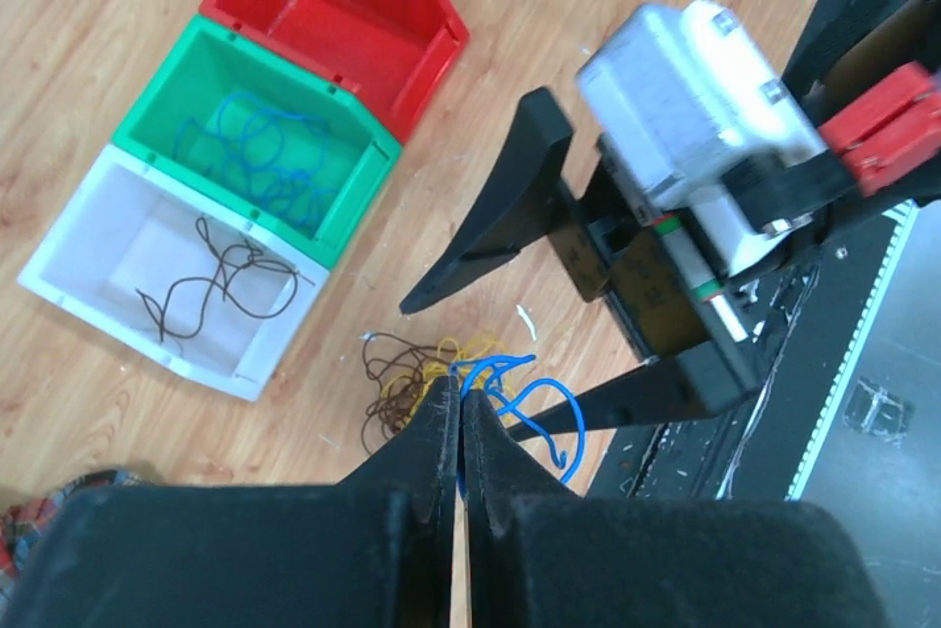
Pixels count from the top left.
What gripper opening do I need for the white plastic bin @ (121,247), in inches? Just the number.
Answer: 4.7
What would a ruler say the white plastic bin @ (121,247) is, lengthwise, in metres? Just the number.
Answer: 0.185
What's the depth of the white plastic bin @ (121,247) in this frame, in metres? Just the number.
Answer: 0.478
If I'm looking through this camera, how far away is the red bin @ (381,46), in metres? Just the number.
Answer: 0.519
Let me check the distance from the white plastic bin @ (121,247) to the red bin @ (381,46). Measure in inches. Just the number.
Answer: 11.4
